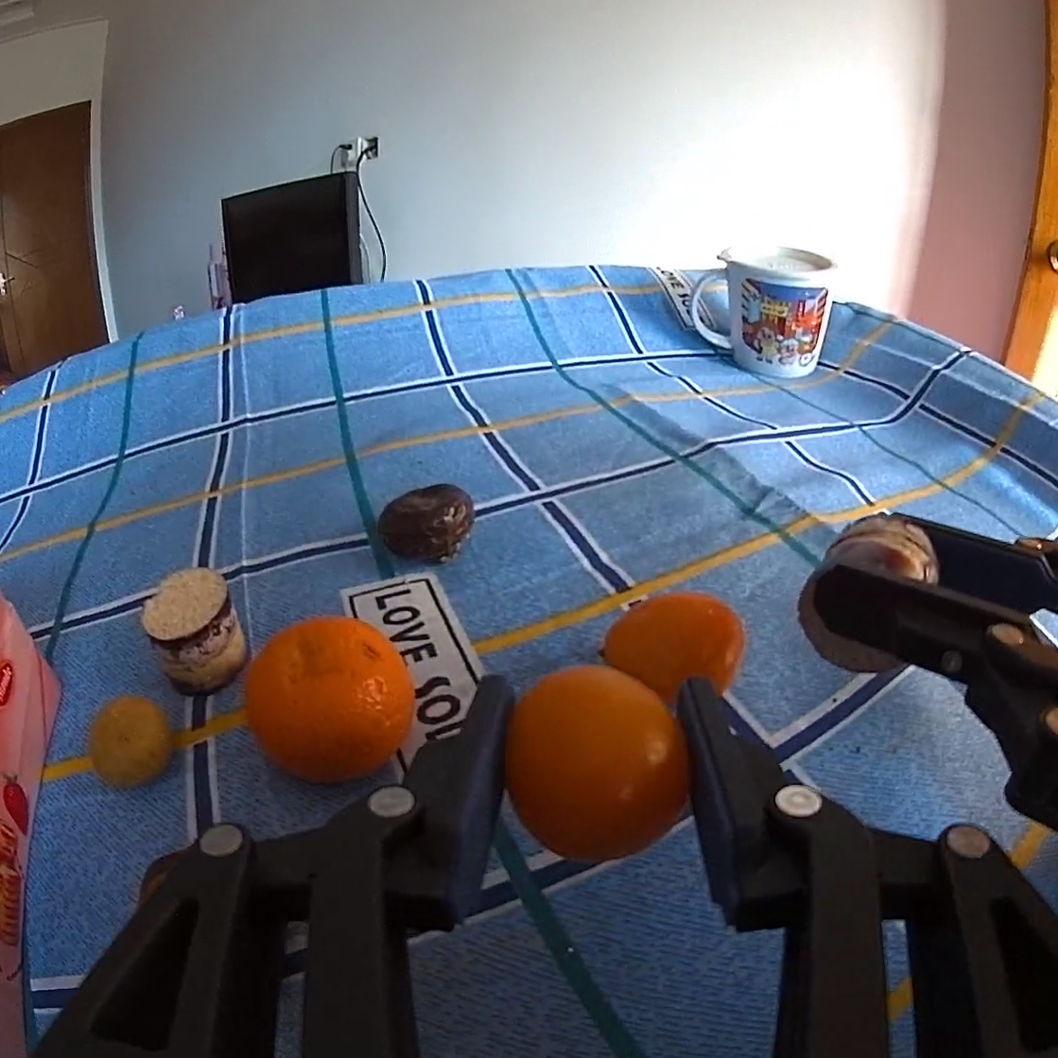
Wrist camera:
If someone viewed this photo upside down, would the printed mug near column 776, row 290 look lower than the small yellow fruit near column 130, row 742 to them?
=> Yes
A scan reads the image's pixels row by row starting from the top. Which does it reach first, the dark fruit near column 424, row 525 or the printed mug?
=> The printed mug
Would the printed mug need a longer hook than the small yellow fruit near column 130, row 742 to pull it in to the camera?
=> Yes
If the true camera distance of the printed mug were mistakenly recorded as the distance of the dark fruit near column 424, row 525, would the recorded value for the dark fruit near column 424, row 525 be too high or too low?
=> Too high
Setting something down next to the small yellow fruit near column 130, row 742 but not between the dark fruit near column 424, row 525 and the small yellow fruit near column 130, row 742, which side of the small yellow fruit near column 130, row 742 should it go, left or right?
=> Left
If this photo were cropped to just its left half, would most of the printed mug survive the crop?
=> No
